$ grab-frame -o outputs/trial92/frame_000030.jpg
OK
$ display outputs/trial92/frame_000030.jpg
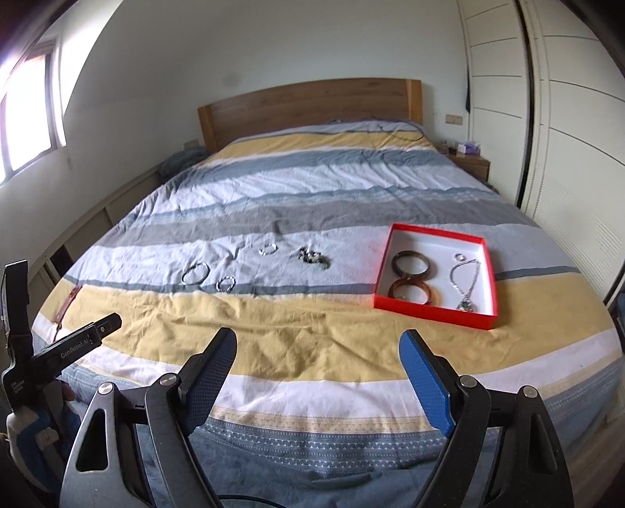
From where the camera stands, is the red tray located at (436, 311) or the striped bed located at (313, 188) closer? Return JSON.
{"estimate": "red tray"}
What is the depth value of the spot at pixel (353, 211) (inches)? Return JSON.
{"estimate_in": 24.4}
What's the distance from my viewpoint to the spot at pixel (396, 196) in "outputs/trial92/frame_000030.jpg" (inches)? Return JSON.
{"estimate_in": 26.5}
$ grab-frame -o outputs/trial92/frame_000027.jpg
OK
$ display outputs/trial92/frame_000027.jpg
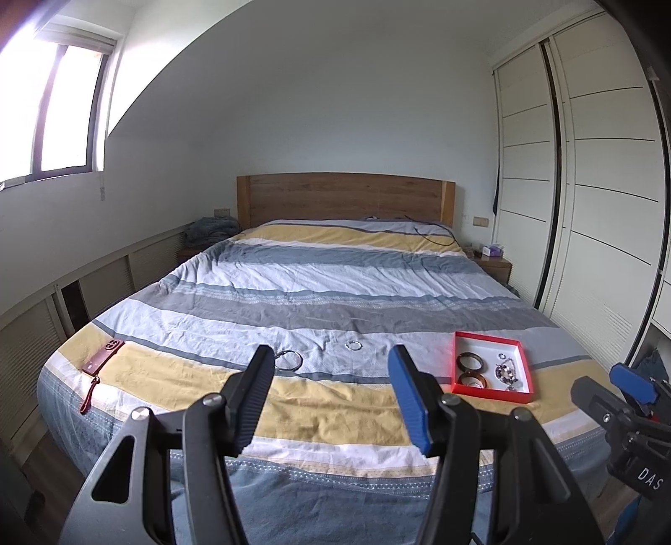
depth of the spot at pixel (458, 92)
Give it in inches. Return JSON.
{"estimate_in": 65.4}
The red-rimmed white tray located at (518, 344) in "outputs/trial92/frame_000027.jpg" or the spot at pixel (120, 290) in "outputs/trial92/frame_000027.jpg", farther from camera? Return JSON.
{"estimate": "spot at pixel (120, 290) in \"outputs/trial92/frame_000027.jpg\""}
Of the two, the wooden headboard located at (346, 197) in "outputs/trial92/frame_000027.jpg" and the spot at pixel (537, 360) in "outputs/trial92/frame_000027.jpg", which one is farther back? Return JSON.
{"estimate": "wooden headboard located at (346, 197) in \"outputs/trial92/frame_000027.jpg\""}
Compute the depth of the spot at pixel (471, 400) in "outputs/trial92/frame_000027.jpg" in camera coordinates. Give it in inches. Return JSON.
{"estimate_in": 17.6}
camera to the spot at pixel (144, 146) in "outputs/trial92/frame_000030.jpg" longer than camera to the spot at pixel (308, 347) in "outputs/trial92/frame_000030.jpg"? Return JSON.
{"estimate": true}
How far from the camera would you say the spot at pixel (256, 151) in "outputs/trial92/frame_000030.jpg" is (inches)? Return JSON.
{"estimate_in": 55.9}
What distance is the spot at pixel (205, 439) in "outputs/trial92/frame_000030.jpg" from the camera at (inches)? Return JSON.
{"estimate_in": 8.5}
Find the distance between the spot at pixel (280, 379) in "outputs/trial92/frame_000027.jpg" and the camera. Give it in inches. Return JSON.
{"estimate_in": 20.9}
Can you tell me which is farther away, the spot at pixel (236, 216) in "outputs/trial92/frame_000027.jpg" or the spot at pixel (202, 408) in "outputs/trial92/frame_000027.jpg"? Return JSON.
{"estimate": "spot at pixel (236, 216) in \"outputs/trial92/frame_000027.jpg\""}
